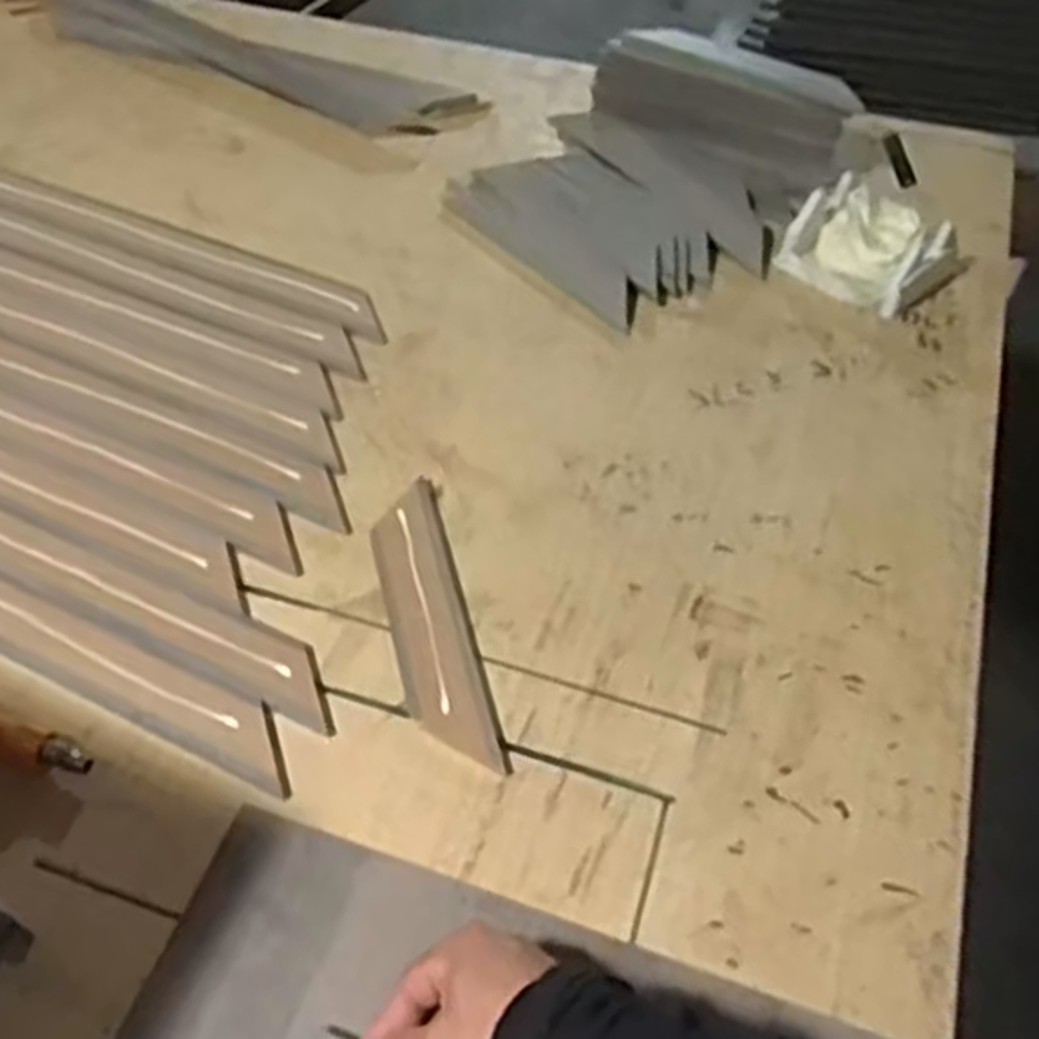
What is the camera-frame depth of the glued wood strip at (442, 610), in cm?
68.6
